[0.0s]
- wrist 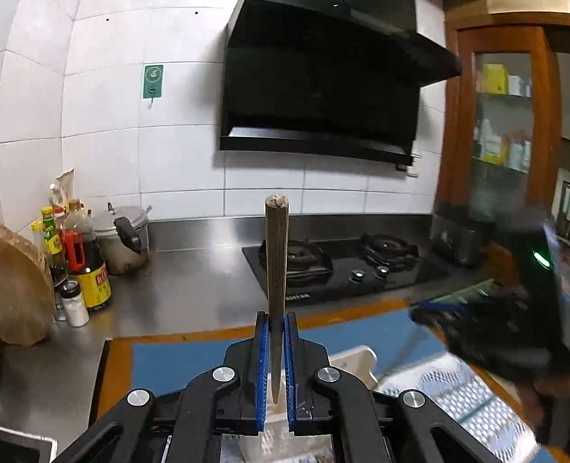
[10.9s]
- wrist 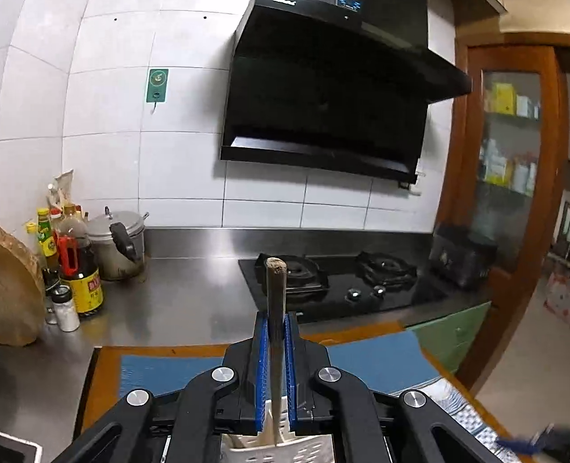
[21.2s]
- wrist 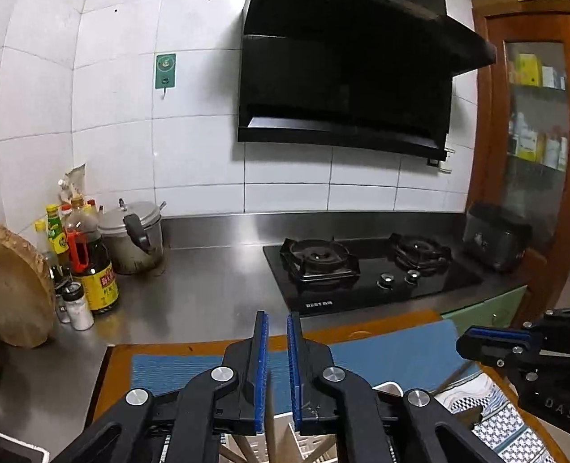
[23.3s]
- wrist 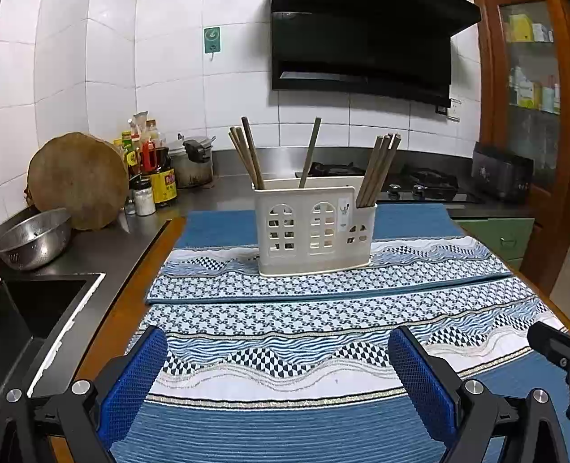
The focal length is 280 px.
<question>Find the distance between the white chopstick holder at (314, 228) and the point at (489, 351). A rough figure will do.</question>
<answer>Roughly 31 cm in a straight line.</answer>
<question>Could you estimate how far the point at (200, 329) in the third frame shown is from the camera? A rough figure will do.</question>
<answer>Close to 57 cm.</answer>
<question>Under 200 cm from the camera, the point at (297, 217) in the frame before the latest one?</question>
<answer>Yes</answer>
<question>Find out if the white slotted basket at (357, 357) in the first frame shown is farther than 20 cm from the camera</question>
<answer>Yes</answer>
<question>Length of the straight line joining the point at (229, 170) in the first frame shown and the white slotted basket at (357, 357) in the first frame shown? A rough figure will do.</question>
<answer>About 85 cm apart.</answer>
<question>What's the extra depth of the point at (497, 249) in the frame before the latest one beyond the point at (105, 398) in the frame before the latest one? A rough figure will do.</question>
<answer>Around 54 cm, I think.</answer>
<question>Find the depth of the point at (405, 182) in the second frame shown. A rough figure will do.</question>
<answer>It's about 120 cm away.</answer>
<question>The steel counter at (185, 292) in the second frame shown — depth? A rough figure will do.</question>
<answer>It's roughly 79 cm from the lens.</answer>
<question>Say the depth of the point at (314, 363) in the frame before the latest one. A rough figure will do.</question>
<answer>Roughly 8 cm from the viewpoint.</answer>
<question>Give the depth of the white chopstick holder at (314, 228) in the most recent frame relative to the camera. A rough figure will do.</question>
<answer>Close to 41 cm.</answer>
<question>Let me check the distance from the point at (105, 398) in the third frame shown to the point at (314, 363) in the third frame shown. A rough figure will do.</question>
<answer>It's about 48 cm.</answer>
